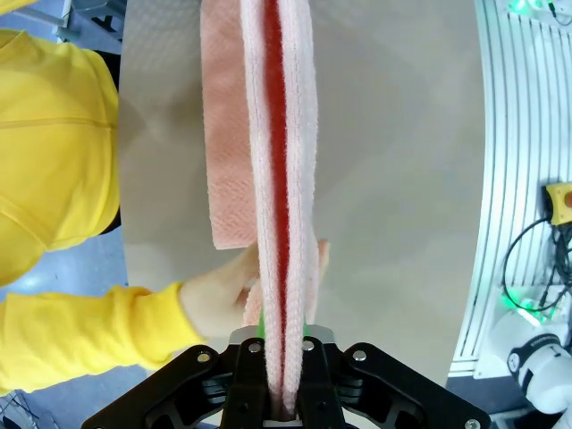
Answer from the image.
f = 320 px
[INFO] pixel (40,404) camera range: 2092 mm
[INFO] pixel (469,96) camera range: 404 mm
[INFO] pixel (364,54) camera range: 419 mm
[INFO] pixel (213,128) camera range: 454 mm
